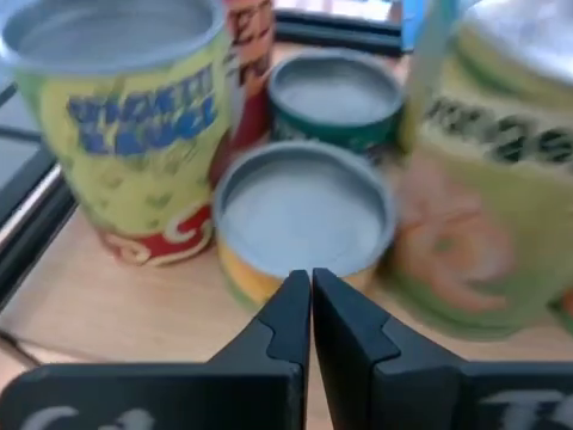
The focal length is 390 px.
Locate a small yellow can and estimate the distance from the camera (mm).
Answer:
(302,221), 139 mm

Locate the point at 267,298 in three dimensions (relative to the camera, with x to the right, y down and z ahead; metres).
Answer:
(-0.006, 0.027, 0.128)

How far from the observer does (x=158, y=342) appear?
13.6cm

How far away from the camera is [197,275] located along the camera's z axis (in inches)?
6.05

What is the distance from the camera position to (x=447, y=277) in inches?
5.02

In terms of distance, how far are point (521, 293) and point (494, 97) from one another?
0.220ft

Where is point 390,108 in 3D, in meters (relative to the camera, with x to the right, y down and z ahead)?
(0.047, -0.048, 0.177)

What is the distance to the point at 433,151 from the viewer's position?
0.107 metres

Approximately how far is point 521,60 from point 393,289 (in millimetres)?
94

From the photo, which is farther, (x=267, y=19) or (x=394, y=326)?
(x=267, y=19)

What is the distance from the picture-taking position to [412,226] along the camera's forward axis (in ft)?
0.422

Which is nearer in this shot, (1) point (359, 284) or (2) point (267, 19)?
(1) point (359, 284)

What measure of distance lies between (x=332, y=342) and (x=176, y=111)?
0.072 m

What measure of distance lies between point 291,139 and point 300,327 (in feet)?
0.402

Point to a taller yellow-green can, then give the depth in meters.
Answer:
(121,120), 0.099 meters

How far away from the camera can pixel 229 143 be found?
0.461 feet

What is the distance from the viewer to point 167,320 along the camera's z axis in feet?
0.462

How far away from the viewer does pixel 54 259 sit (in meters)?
0.154

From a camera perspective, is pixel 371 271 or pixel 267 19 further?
pixel 267 19

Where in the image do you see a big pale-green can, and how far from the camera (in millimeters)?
(521, 179), 91 millimeters
